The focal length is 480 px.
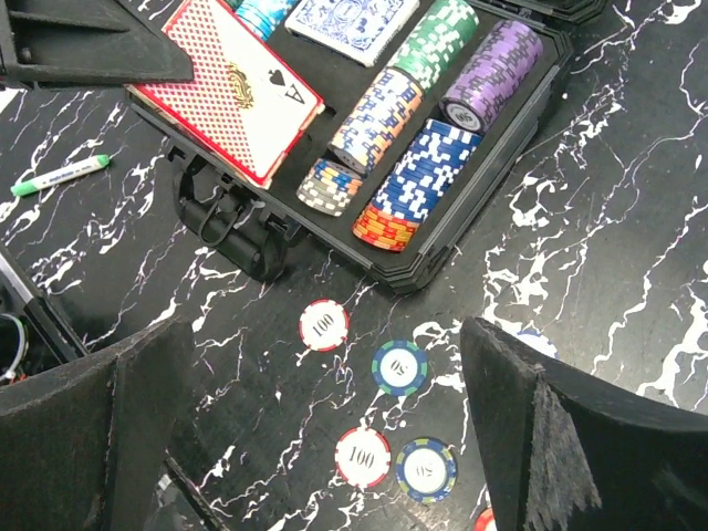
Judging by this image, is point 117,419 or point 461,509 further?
point 461,509

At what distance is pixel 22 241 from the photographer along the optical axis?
49.9 centimetres

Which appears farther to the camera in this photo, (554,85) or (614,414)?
(554,85)

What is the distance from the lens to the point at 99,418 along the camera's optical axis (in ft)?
0.306

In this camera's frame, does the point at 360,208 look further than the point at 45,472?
Yes

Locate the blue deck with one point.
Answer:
[349, 17]

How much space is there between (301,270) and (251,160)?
132mm

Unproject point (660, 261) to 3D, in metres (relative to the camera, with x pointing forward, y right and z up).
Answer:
(0.314, 0.201, 0.003)

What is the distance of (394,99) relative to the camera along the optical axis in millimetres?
329

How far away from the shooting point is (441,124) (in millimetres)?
317

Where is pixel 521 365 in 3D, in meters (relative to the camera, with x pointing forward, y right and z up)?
(0.099, 0.035, -0.021)

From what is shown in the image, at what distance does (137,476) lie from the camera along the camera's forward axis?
11.0 centimetres

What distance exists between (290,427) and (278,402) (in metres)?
0.021

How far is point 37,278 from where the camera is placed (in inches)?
18.73

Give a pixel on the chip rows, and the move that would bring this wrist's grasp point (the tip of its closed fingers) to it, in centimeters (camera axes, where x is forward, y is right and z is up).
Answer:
[429,164], offset (16.1, 5.8, 8.4)

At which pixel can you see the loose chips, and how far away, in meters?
[324, 324], 0.368 meters

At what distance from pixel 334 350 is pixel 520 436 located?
271 millimetres

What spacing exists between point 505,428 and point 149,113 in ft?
1.368

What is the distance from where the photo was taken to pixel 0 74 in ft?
0.653

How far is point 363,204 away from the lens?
33.1cm
